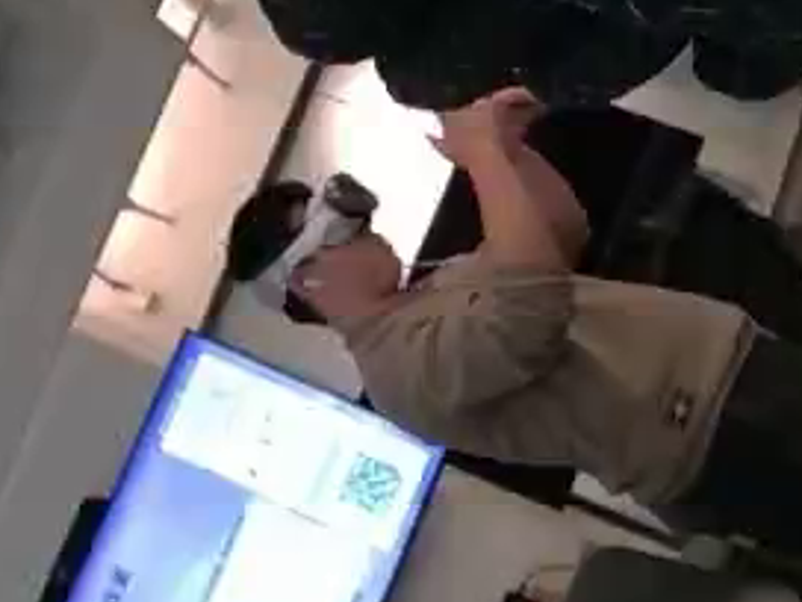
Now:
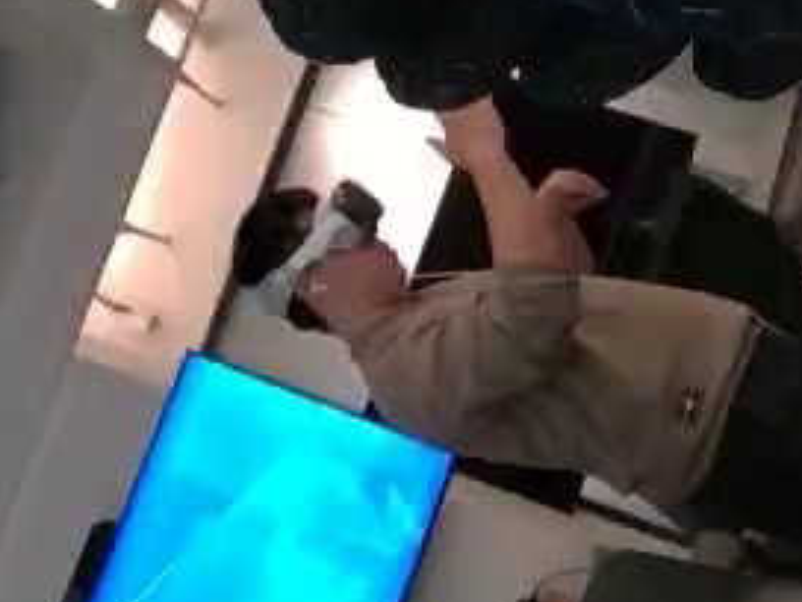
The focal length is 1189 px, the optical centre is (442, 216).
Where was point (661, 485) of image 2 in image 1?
[651, 486]
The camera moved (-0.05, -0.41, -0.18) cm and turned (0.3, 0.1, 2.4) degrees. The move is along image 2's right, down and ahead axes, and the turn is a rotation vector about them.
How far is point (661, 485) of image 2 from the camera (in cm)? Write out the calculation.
Same point in image 1: (651, 486)
Lens distortion: small
Without the rotation = (651, 486) rotated by (-0.3, -0.1, -2.4) degrees = (660, 484)
Disparity in x = 660 − 661 = -1 px, too small to triangulate
Estimated depth ≈ 140.7 cm
